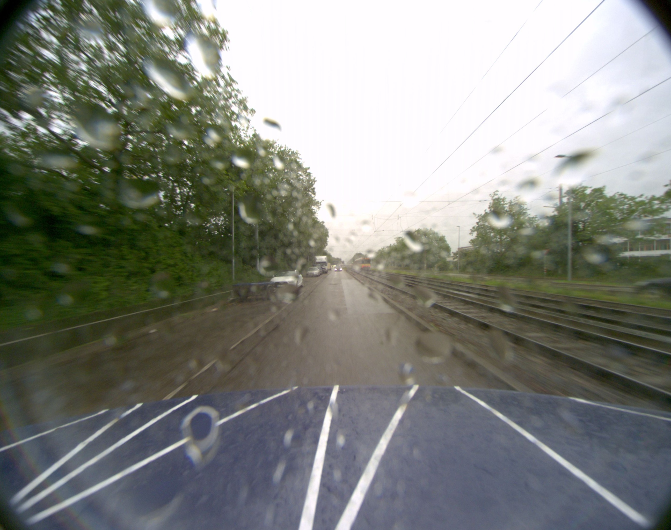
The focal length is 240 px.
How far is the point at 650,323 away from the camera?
20.1ft

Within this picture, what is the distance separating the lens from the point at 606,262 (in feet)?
88.9

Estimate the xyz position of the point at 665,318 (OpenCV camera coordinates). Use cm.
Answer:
(908, 140, 650)

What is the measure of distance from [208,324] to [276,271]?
24673 millimetres

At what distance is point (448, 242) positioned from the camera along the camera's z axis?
79.7 m

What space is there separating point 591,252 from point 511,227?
9.97 m

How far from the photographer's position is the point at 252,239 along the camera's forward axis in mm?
30001

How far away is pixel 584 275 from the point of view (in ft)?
88.3

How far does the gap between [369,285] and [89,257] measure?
14940 millimetres

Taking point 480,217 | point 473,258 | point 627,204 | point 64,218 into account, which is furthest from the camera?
point 473,258

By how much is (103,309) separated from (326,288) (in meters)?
11.7

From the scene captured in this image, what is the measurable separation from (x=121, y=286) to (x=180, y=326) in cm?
397

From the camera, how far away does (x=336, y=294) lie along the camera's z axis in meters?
13.5

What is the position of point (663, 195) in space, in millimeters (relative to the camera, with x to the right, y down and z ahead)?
(28972, -6426, 20924)

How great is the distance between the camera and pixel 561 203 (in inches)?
1184

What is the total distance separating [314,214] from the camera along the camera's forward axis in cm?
4656

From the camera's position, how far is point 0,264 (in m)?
6.18

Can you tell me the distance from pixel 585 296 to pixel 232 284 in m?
20.5

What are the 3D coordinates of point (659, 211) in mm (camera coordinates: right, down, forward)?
(32155, -5598, 23499)

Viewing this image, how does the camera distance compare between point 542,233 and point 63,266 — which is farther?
point 542,233

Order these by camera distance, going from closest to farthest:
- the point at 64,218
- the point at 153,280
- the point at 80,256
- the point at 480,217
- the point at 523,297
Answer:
the point at 64,218, the point at 80,256, the point at 153,280, the point at 523,297, the point at 480,217

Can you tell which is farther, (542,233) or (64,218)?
(542,233)
